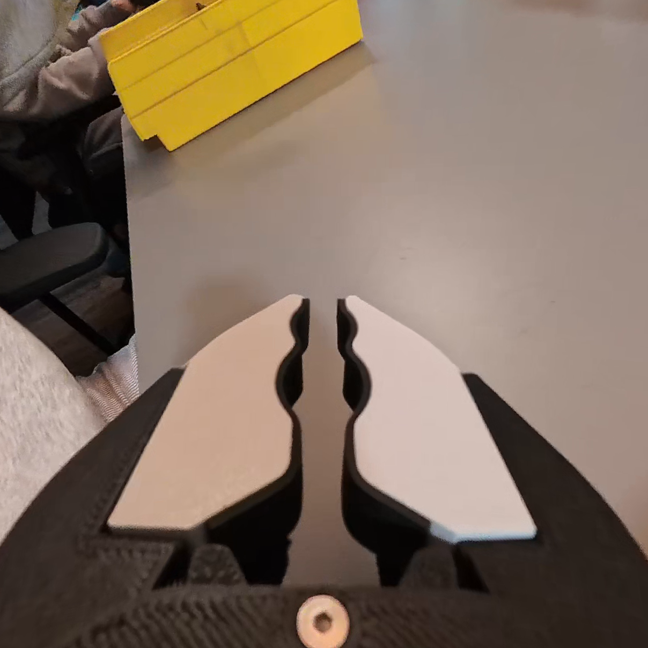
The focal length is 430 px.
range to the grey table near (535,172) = 26.4cm
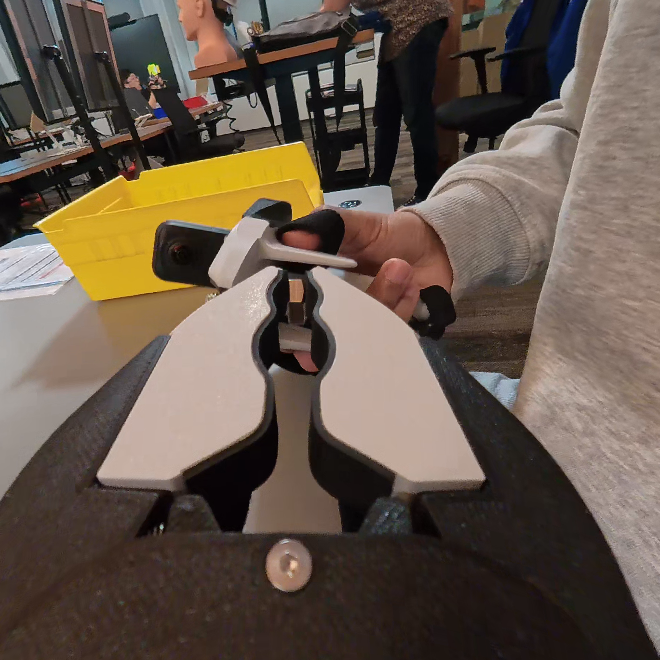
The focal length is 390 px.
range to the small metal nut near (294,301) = 13.6cm
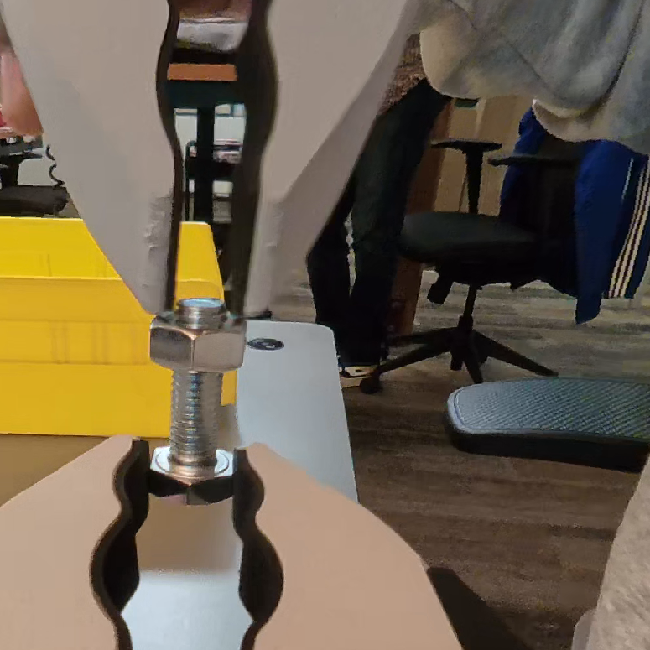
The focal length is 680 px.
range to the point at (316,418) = 47.6cm
